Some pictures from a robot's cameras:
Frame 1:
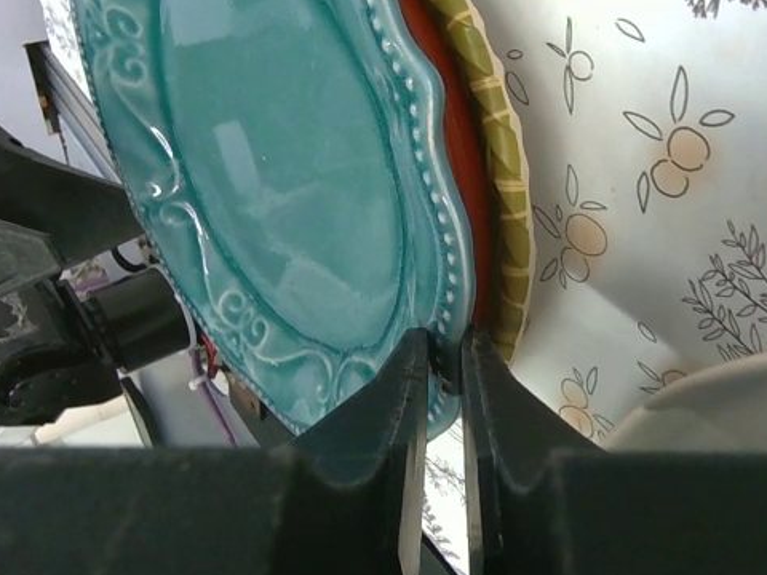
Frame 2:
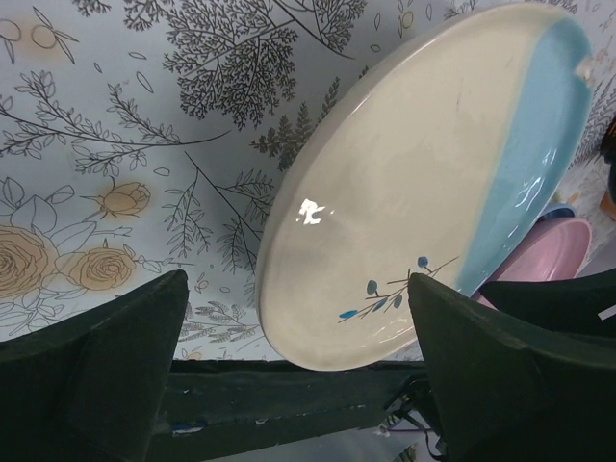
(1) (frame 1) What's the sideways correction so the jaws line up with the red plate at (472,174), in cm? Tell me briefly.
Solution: Maybe 0.5 centimeters right.
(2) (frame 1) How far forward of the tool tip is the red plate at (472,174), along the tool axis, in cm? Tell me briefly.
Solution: 1.7 centimeters or so.
